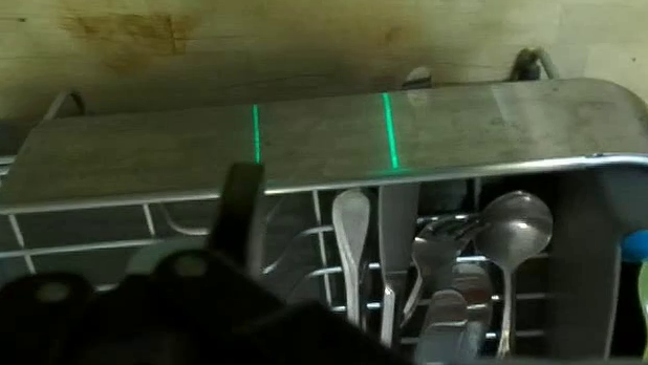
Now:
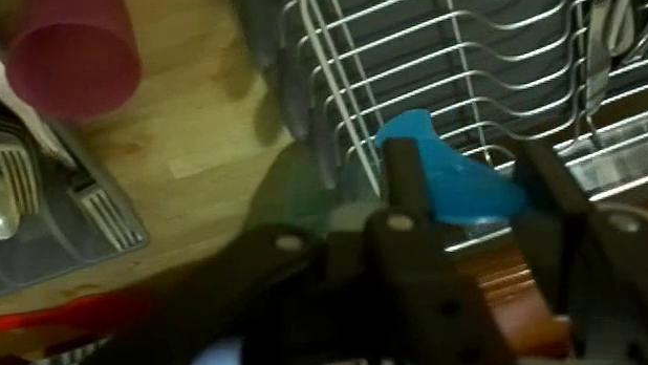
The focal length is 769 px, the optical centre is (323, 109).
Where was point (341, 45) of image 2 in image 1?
hidden
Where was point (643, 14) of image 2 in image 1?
out of view
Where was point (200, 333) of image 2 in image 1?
on the gripper
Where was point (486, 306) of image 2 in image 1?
on the gripper
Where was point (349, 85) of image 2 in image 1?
out of view
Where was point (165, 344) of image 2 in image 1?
on the gripper
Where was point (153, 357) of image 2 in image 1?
on the gripper
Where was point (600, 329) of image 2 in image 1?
on the gripper
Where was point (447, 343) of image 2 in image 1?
on the gripper
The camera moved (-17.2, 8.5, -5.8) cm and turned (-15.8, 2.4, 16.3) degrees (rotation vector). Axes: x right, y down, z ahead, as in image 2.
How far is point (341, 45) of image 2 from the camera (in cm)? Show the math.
Same point in image 1: hidden, so can't triangulate
Depth by eye ~ 52.4 cm
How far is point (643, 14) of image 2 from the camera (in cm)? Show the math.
Same point in image 1: out of view, so can't triangulate
Depth by eye ~ 56.4 cm
